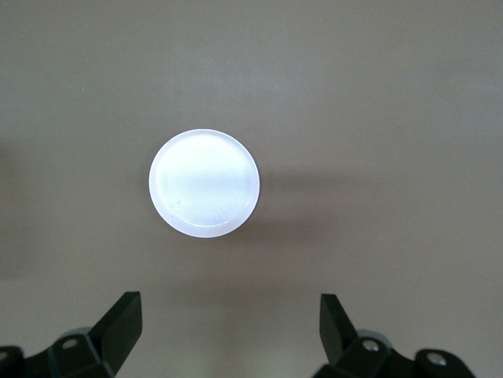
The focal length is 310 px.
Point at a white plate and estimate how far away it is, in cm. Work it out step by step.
Position in the image: (203, 180)
Edges: (149, 183), (258, 183)
Apparent size = 258 - 149 = 109 px
Real size ≈ 18.4 cm
Distance = focal length × real size / apparent size = 310 × 18.4 / 109 = 52.3 cm
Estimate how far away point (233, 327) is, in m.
0.58
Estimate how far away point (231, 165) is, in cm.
51.5
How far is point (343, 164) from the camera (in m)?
0.52
